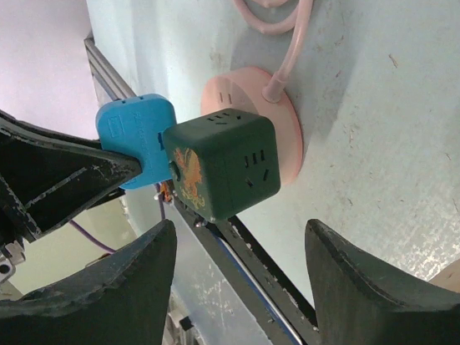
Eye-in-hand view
> To shrink the gap between the dark green box-shaped adapter and the blue folding extension socket @ (133,119), which way in the picture should the dark green box-shaped adapter be slid, right or left?
left
> If the gripper ignored the item closer to the image's top edge, which of the dark green box-shaped adapter or the round pink plastic power socket @ (234,89) would it pick?
the dark green box-shaped adapter
> From the camera's spot, on which side of the dark green box-shaped adapter should I tell someone to look for the blue folding extension socket @ (133,119), left or right?
left
